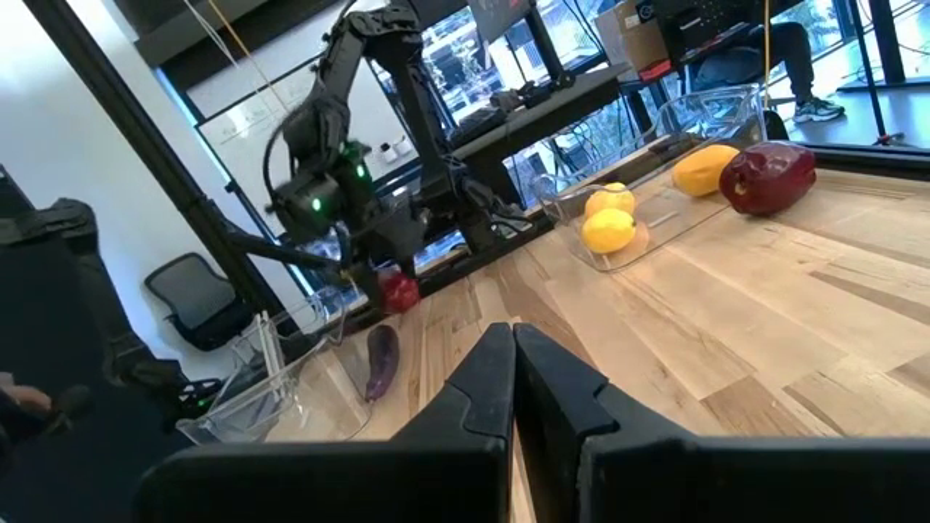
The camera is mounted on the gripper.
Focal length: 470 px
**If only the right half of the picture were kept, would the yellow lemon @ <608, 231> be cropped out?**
no

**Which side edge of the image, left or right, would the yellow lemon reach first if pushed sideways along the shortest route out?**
right

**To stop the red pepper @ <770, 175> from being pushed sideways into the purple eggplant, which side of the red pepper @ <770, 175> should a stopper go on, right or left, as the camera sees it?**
left

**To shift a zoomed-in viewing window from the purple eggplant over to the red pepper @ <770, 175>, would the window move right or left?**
right

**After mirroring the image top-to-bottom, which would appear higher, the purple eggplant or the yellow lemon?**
the purple eggplant

